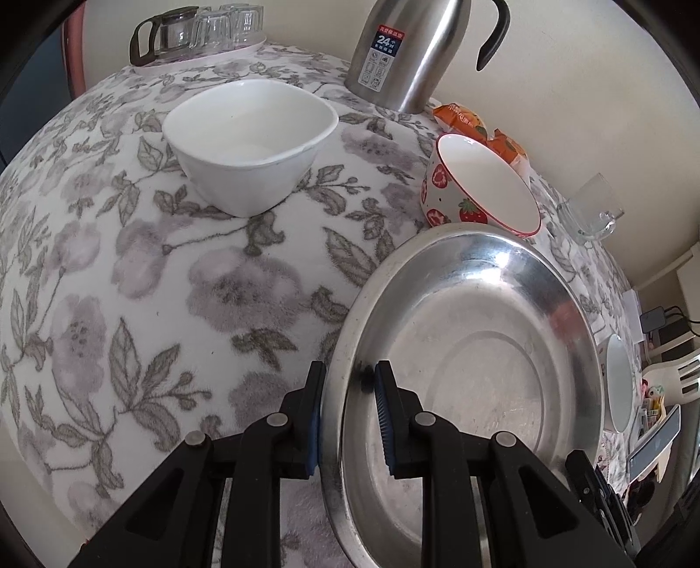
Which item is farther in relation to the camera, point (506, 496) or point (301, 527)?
point (301, 527)

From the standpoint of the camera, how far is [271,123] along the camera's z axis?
0.184 meters

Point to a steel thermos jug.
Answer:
(406, 52)

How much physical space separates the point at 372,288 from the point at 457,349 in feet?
0.253

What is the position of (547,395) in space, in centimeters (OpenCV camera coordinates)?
(15.6, 7.5, 15.9)

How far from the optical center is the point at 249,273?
0.162 m

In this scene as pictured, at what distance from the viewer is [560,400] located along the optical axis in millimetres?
157

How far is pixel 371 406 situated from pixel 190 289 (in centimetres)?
12.6

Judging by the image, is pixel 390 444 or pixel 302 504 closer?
pixel 390 444

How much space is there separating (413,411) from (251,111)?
0.786 feet

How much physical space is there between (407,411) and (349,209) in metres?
0.162

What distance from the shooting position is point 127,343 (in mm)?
122

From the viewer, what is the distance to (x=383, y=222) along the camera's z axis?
0.678 feet

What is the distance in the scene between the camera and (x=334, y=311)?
0.168m

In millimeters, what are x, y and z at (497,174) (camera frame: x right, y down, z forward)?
(148, -126, 217)

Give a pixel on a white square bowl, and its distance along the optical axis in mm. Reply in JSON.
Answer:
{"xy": [249, 144], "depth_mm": 200}

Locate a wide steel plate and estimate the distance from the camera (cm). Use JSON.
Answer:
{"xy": [473, 349], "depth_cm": 15.4}

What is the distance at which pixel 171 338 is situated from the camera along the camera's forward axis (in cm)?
13.3

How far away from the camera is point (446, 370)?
0.145 meters

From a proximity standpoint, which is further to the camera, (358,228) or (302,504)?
(358,228)

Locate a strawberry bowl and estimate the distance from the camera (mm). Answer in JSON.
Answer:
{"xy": [481, 187], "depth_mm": 235}
